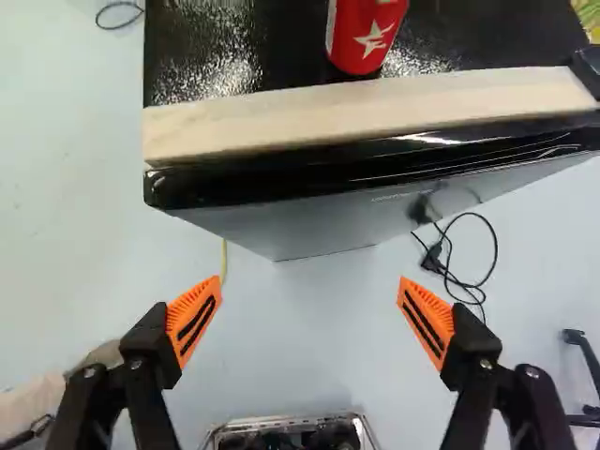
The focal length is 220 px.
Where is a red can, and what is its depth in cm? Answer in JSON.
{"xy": [361, 25], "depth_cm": 16.1}
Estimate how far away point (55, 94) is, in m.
1.04
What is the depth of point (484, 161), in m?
0.22
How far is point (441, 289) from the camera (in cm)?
98.1
